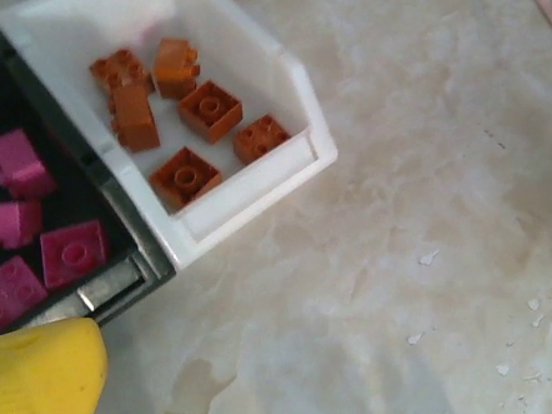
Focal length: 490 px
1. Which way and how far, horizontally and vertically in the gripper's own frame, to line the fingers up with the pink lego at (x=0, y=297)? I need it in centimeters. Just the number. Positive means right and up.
(-18.4, -10.2)
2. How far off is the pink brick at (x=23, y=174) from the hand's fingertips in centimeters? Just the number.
27.1
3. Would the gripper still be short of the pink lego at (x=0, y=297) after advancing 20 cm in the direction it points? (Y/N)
N
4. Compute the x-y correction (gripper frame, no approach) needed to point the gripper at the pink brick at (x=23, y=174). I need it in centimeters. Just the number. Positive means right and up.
(-19.0, -5.6)
